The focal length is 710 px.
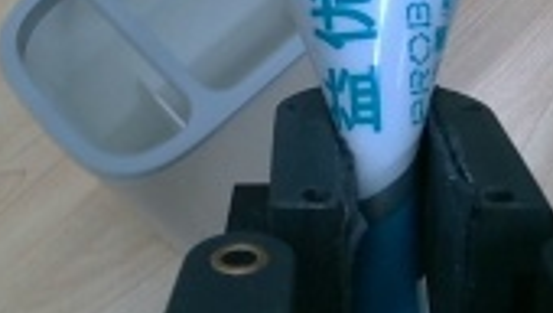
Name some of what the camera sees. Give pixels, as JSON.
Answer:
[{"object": "grey holder", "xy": [154, 66]}]

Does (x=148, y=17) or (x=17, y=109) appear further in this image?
(x=17, y=109)

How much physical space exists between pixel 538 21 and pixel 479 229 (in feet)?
0.903

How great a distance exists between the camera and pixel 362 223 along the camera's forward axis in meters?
0.093

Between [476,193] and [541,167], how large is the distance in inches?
9.28

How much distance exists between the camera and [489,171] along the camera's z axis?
8.2 centimetres

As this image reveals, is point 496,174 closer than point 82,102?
Yes

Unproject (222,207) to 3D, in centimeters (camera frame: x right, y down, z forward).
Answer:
(-1.8, 1.7, 24.6)

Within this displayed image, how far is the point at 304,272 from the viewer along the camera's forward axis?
80mm

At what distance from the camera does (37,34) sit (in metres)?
0.221

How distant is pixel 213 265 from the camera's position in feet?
0.238

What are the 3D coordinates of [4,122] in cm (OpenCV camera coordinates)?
(-12.5, -1.6, 33.2)

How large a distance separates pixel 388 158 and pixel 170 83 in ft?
0.401

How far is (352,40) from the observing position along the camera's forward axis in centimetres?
8.5

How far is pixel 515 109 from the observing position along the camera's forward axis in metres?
0.307

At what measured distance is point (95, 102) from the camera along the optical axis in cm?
24.6

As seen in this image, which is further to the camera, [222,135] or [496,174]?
[222,135]

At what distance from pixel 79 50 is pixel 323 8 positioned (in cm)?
16.8
